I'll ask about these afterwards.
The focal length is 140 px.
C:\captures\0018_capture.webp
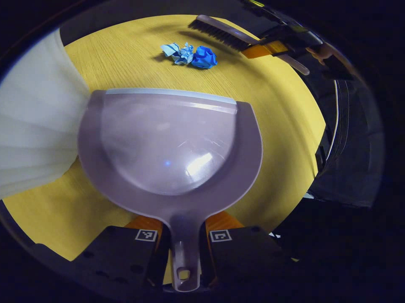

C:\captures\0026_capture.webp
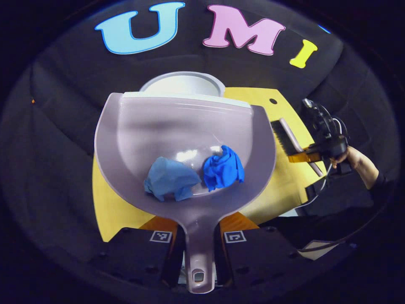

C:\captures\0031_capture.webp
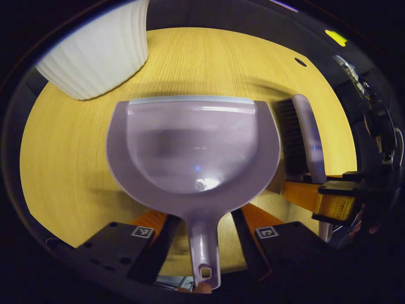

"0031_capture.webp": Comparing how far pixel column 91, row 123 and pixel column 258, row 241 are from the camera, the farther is pixel column 91, row 123.
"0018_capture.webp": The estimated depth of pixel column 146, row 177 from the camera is 13.1 cm.
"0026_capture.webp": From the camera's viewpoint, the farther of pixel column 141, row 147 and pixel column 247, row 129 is pixel column 247, row 129.
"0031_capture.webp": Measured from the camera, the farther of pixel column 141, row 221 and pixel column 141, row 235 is pixel column 141, row 221.
